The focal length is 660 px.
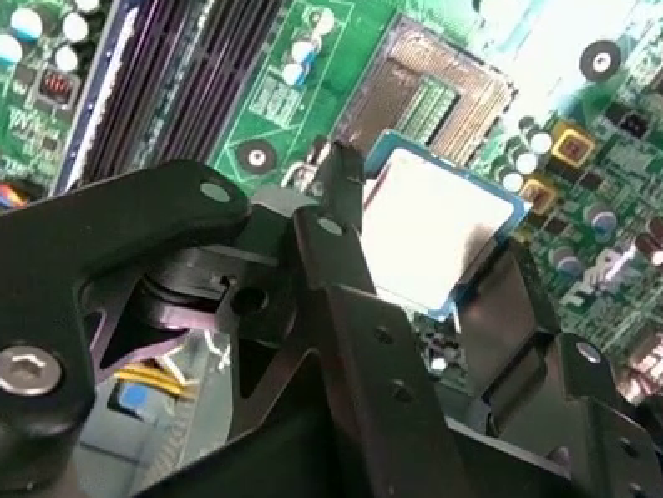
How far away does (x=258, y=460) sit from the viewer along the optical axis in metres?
0.07

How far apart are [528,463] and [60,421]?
60 mm

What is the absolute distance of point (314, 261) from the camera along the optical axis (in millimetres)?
103

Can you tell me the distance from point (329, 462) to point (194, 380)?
15.8 cm

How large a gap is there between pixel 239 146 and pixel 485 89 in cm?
7.5

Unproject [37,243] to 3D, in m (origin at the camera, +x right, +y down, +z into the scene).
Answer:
(-0.036, -0.001, 0.083)

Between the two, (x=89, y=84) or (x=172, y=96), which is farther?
(x=172, y=96)

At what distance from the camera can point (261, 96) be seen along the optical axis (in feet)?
0.65

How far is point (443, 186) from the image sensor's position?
0.477ft

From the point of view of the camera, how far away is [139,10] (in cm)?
17.3

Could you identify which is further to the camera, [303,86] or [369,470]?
[303,86]

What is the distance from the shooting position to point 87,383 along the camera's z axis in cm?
6.9

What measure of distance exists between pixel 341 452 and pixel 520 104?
0.488 ft

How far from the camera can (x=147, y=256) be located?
9.4 cm

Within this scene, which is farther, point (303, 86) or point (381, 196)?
point (303, 86)

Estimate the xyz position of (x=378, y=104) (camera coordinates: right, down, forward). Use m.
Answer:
(0.014, -0.042, 0.195)

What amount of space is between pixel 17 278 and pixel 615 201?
0.615ft

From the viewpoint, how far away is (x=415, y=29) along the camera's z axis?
18.4cm

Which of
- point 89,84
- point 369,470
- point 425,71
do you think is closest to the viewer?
point 369,470

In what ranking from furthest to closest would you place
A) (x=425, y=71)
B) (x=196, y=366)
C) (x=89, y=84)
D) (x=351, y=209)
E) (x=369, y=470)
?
1. (x=196, y=366)
2. (x=425, y=71)
3. (x=89, y=84)
4. (x=351, y=209)
5. (x=369, y=470)

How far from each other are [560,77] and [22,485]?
0.576 ft

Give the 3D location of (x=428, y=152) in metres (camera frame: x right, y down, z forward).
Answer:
(0.021, -0.021, 0.142)

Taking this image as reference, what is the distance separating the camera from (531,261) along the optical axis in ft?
0.49
